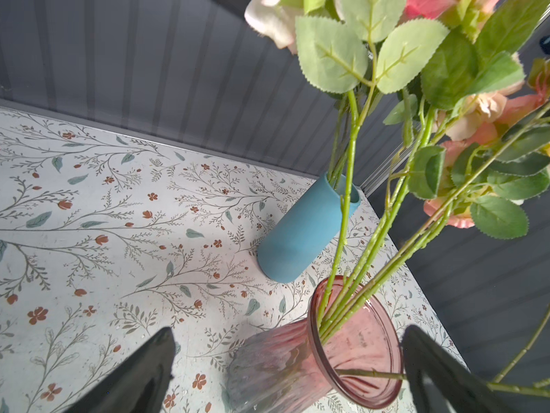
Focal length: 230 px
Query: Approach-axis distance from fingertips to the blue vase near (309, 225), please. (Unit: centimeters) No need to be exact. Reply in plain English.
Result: In the pointing direction, the distance still to close between the jaws and the blue vase near (309, 225) is 25 cm.
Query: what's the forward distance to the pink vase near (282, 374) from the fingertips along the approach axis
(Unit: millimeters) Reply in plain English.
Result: The along-axis distance from the fingertips to the pink vase near (282, 374) works out to 77 mm.
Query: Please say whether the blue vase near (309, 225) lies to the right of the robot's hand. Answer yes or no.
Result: Yes
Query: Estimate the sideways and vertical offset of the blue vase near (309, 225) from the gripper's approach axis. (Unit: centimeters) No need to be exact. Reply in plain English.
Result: Aligning the claw with the blue vase near (309, 225) in the tool frame takes 3 cm right and 10 cm down.
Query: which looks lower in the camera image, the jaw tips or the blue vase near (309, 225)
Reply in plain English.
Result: In the camera image, the jaw tips appear lower than the blue vase near (309, 225).
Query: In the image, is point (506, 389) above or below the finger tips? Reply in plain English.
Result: In the image, point (506, 389) is below the finger tips.
